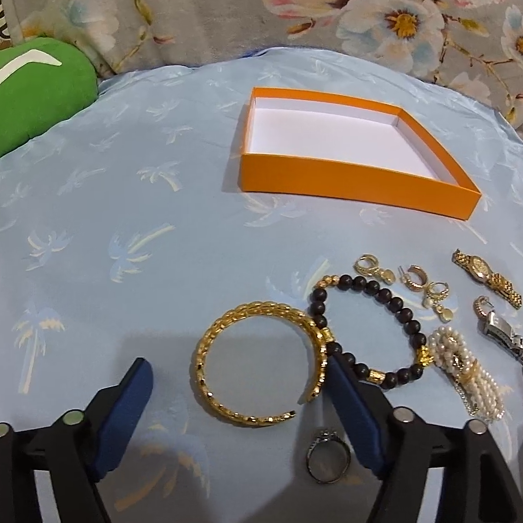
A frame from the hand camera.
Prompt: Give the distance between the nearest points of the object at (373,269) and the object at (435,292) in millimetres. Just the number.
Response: 21

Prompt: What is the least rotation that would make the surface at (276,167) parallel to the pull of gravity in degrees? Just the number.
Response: 0

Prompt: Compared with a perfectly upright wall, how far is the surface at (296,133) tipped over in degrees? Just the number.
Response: 88

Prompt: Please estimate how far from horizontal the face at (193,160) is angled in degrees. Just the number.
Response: 0

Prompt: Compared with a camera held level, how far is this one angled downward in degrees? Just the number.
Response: 49

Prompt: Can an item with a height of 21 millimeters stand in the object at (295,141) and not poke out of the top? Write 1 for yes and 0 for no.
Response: 1

